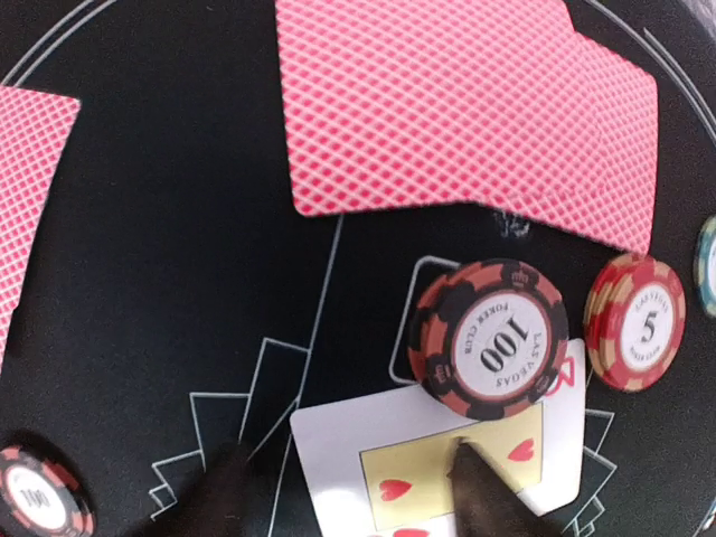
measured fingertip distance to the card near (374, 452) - 0.8 cm
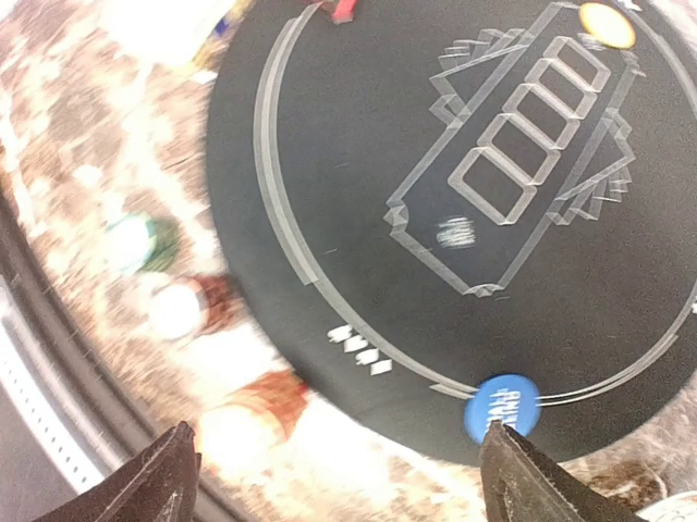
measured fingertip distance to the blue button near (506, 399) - 15.9 cm
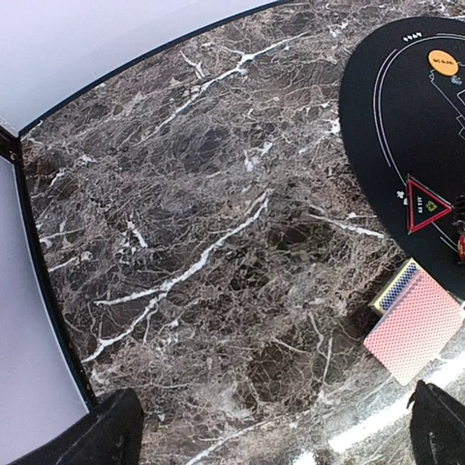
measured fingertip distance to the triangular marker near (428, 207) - 32.5 cm
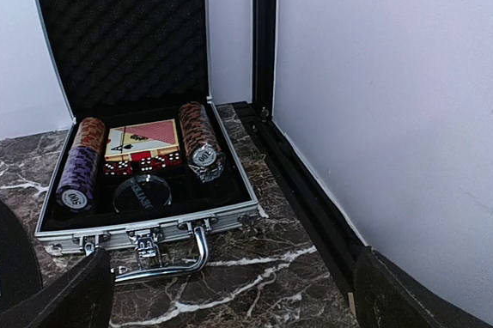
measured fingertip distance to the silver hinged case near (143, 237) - 16.1 cm
